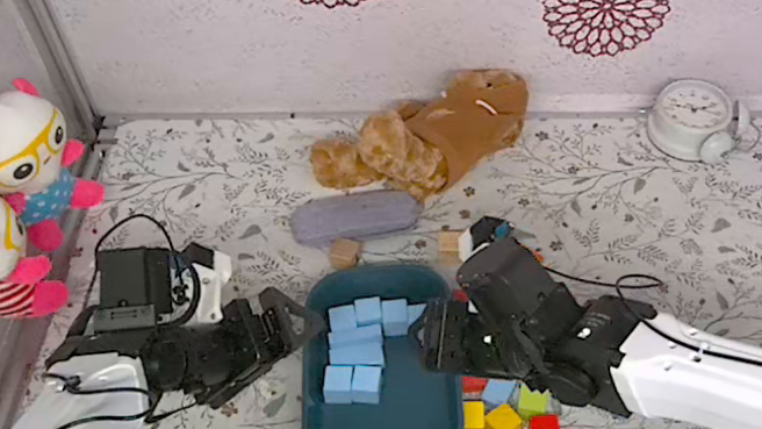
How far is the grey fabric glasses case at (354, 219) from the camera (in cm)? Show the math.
Endpoints: (292, 219), (417, 219)
True span ~ 16.2 cm
Span in pixels = 417 - 292 = 125 px
Focal length ~ 860 px
Depth = focal length * true span / span in pixels = 860 * 16.2 / 125 = 111.5 cm
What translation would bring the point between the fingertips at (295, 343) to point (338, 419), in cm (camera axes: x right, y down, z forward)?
3.9, 8.9, 4.3
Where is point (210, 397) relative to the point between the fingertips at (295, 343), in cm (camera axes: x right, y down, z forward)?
-6.6, 3.8, -7.7
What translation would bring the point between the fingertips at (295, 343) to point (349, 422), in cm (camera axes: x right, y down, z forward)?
5.0, 9.3, 4.2
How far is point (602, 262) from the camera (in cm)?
108.9
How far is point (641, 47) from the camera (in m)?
1.200
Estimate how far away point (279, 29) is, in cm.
116.7
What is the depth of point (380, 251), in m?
1.091
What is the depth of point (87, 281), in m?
1.068
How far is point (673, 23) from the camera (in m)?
1.178
